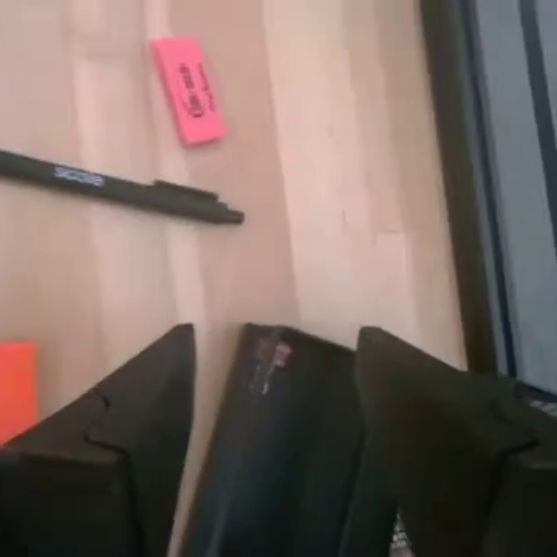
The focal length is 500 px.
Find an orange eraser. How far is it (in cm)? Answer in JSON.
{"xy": [6, 392], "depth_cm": 19.1}
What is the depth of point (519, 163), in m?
1.491
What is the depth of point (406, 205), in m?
0.267
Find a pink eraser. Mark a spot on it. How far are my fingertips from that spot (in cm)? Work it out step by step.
Where the fingertips would meet: at (273, 362), depth: about 10.9 cm
Pink eraser: at (191, 90), depth: about 22.3 cm
Forward = object depth - fingertip depth = 22.3 - 10.9 = 11.4 cm
Right of the fingertips: about -2.5 cm
Down from the fingertips: about -10.1 cm
Distance = sqrt(forward^2 + right^2 + down^2) = sqrt(11.4^2 + (-2.5)^2 + (-10.1)^2) = 15.4 cm
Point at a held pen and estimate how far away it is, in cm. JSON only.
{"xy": [64, 175], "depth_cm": 20.0}
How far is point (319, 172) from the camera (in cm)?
25.0
